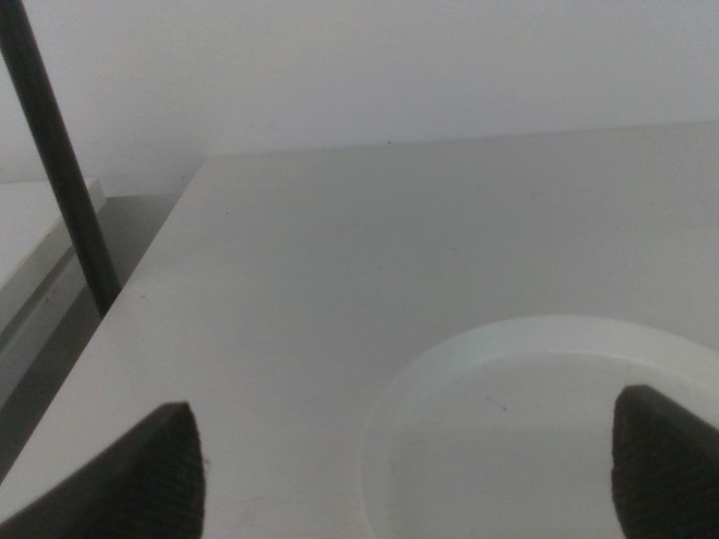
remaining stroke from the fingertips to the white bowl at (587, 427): 6.4 inches.
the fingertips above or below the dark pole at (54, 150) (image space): Below.
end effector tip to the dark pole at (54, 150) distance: 13.7 inches.
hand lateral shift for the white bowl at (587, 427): 3.4 inches to the right.
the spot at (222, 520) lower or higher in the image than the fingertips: Lower.
